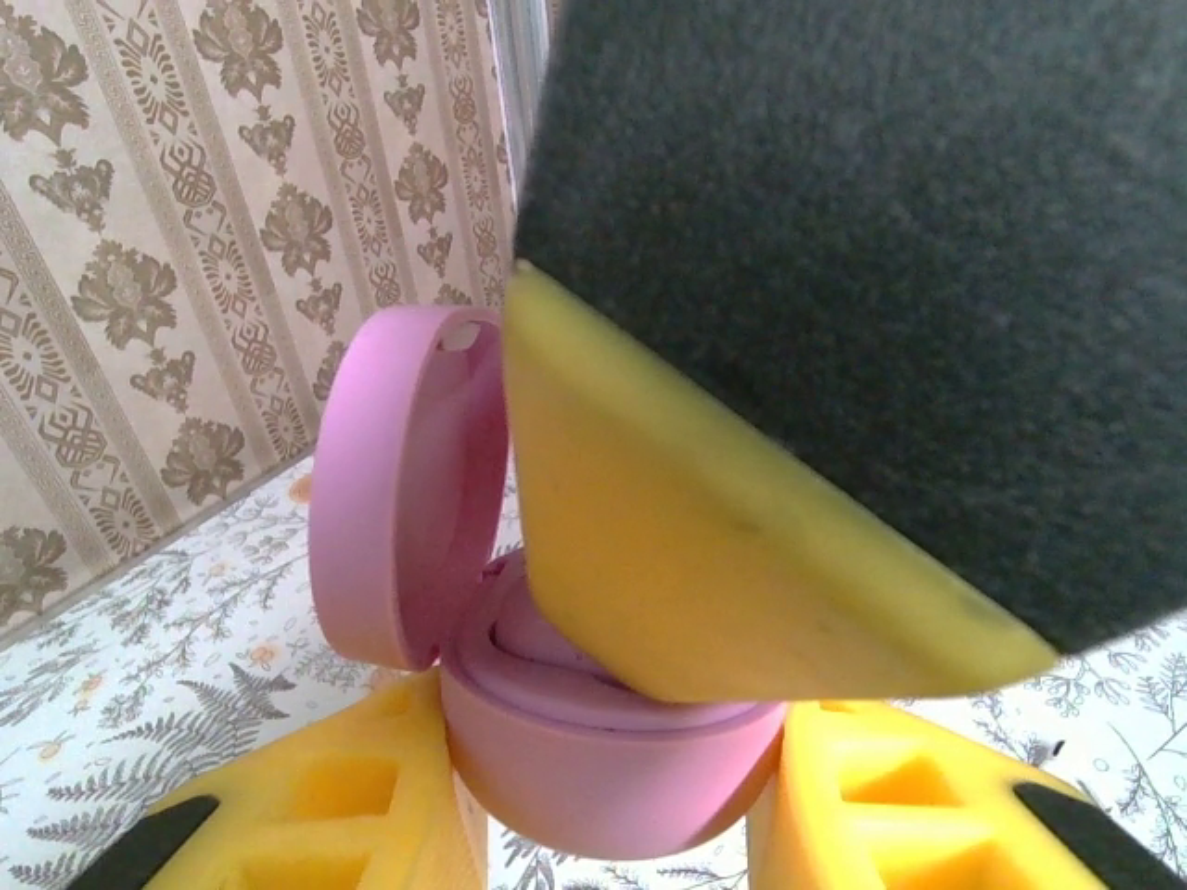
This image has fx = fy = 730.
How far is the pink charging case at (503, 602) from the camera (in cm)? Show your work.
True size ≈ 5.5 cm
Edge pixels: (337, 377), (685, 848)
Size in pixels = √((685 − 337)² + (848 − 377)²) = 586 px
Depth = focal length × true size ÷ size in pixels = 730 × 5.5 ÷ 586 = 6.9 cm
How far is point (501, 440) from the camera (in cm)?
11.2
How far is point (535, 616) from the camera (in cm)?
7.5
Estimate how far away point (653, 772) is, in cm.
6.4
